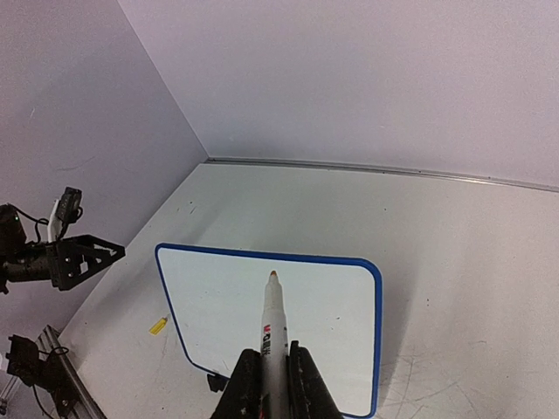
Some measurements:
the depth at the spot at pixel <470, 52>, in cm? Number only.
35.6
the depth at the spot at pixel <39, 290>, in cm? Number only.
60.8
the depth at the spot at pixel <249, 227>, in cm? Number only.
64.9
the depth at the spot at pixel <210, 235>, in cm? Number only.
68.2
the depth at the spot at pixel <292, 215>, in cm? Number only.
62.5
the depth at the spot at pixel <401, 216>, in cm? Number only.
51.1
